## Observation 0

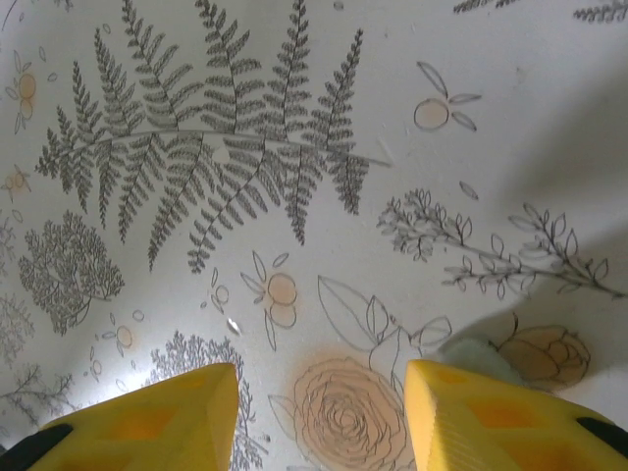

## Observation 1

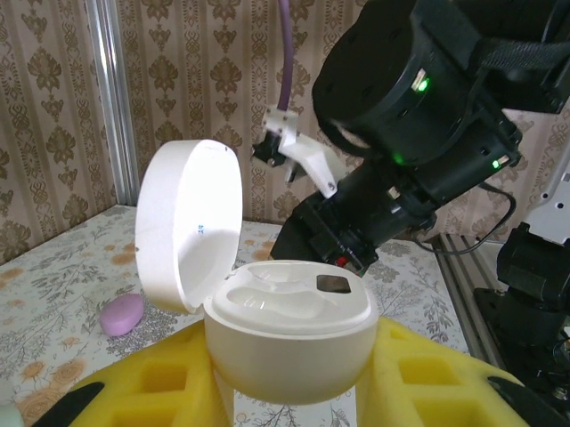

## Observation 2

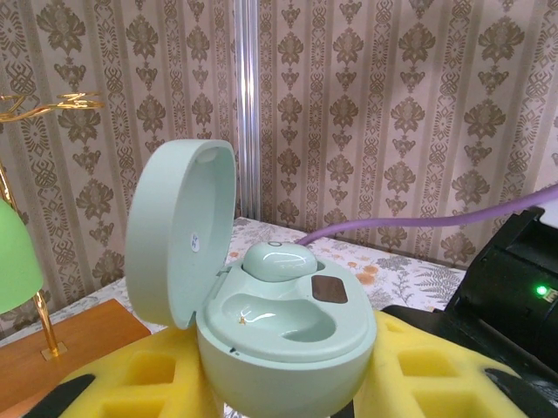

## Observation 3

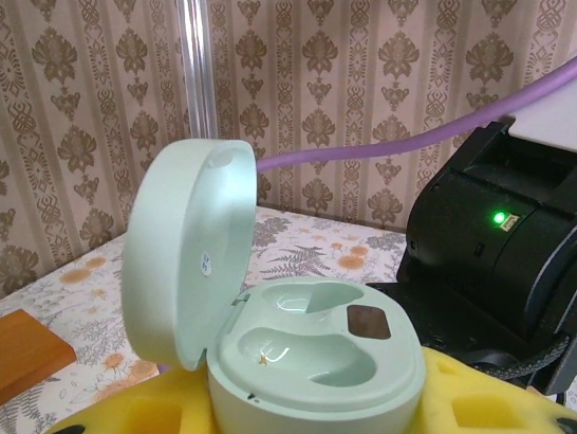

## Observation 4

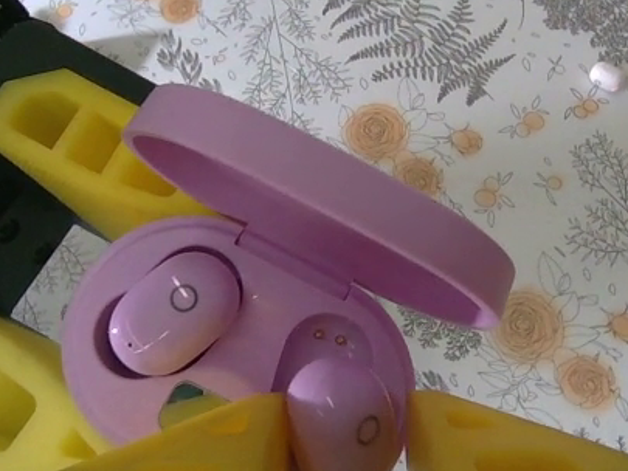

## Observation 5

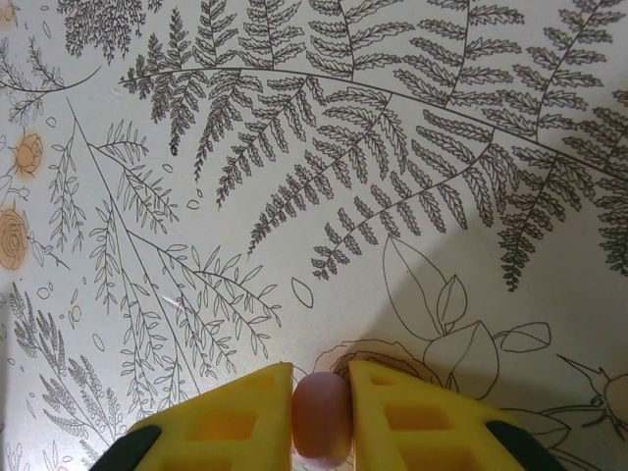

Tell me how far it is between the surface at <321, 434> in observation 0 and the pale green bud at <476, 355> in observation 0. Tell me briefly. Approximately 5.6 centimeters.
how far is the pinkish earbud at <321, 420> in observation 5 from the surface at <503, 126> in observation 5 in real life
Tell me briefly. That's roughly 7.4 centimeters.
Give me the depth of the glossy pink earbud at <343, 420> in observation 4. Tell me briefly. Roughly 8.5 centimeters.
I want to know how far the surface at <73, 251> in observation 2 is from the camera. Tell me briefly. That's 57.7 centimeters.
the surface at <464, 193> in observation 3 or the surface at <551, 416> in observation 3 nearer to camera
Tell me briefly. The surface at <551, 416> in observation 3 is the nearer one.
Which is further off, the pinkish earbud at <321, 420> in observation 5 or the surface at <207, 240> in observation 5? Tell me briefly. The surface at <207, 240> in observation 5 is further.
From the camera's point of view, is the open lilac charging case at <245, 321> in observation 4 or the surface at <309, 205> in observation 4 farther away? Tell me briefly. The open lilac charging case at <245, 321> in observation 4 is further away.
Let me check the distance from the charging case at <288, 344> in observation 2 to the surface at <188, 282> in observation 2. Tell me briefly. Looks like 3.1 centimeters.
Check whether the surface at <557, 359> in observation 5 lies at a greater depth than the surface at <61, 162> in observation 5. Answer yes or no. no
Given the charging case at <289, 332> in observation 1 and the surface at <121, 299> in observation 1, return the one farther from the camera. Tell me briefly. The surface at <121, 299> in observation 1.
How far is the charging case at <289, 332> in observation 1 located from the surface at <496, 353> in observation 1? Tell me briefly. I'd say 45.3 centimeters.
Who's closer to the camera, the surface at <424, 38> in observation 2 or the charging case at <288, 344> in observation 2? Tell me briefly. That's the charging case at <288, 344> in observation 2.
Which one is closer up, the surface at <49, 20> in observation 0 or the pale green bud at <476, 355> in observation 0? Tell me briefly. The closer one is the pale green bud at <476, 355> in observation 0.
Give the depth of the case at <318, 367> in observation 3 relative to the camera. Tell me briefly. The camera is 7.3 centimeters from the case at <318, 367> in observation 3.
